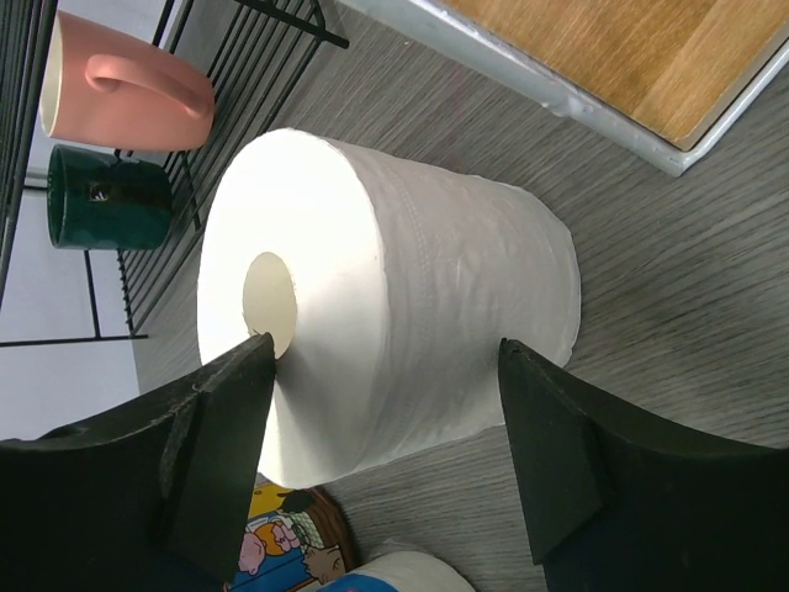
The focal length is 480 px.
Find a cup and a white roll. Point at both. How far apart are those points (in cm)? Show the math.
Cup: pixel (116, 91), depth ≈ 31.2 cm
White roll: pixel (387, 270), depth ≈ 11.3 cm
Difference in the image plane ≈ 22.1 cm
Depth difference = 31.2 - 11.3 = 19.9 cm
Straight-line distance = sqrt(difference in the image plane^2 + depth difference^2) = sqrt(22.1^2 + 19.9^2) = 29.7 cm
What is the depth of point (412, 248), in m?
0.120
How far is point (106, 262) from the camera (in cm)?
61.0
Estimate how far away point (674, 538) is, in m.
0.059
